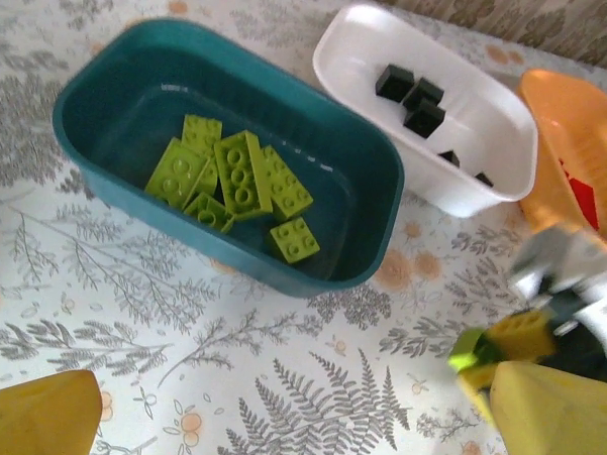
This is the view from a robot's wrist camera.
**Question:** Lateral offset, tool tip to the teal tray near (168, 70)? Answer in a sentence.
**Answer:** Compared with the fingertips, the teal tray near (168, 70) sits off to the side by 10.6 centimeters to the left.

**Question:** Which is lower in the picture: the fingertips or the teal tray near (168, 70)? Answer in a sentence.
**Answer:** In the picture, the fingertips appear lower than the teal tray near (168, 70).

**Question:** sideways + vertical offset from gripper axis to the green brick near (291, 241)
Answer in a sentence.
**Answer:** It's 0.1 centimeters to the right and 6.4 centimeters down in the gripper's frame.

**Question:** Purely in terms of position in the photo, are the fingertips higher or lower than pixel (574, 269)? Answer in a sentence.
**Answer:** In the photo, the fingertips appear lower than pixel (574, 269).

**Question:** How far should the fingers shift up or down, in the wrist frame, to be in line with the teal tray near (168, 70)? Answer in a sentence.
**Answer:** According to the wrist camera, the teal tray near (168, 70) sits relative to the claw's center line at 5.9 centimeters up.

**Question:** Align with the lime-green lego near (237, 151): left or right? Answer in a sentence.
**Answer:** Relative to the gripper, the lime-green lego near (237, 151) is on the left.

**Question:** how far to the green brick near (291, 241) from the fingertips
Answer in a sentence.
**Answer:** From the fingertips, the distance to the green brick near (291, 241) comes to 22.2 centimeters.

